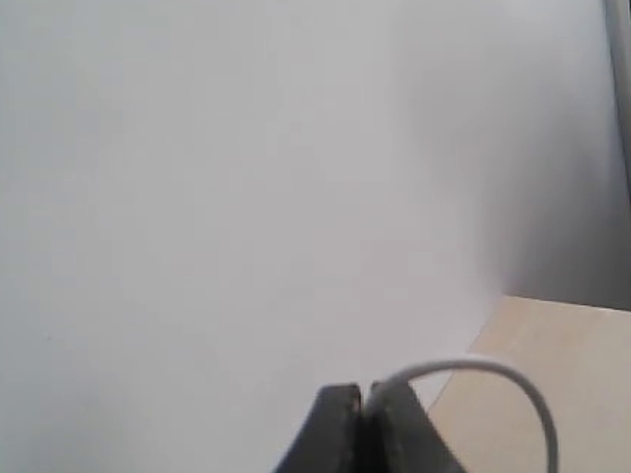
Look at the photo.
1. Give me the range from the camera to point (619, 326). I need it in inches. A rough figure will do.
37 inches
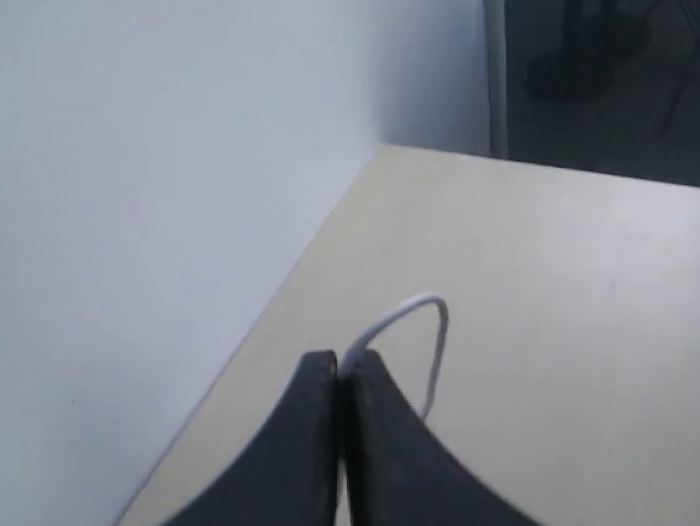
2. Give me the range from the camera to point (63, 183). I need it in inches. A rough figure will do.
20 inches
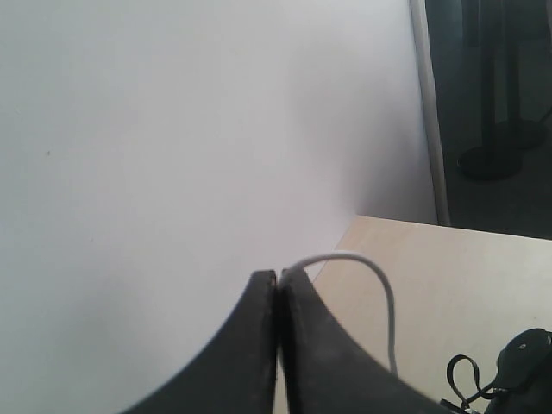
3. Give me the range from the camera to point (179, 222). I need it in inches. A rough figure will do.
23 inches
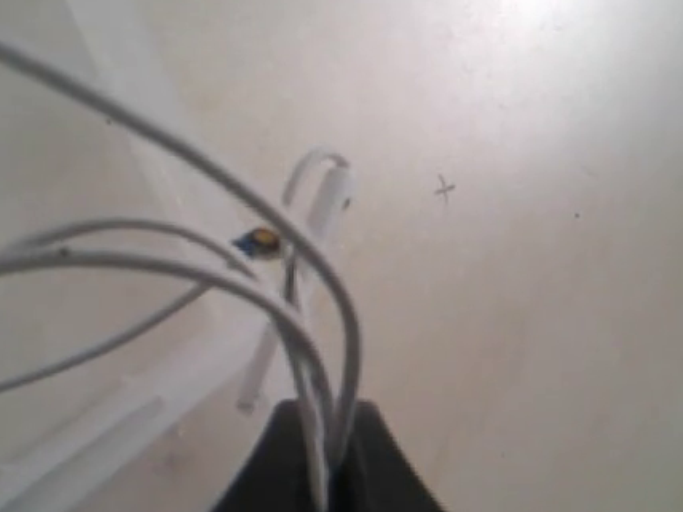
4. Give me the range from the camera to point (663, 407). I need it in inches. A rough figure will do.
11 inches
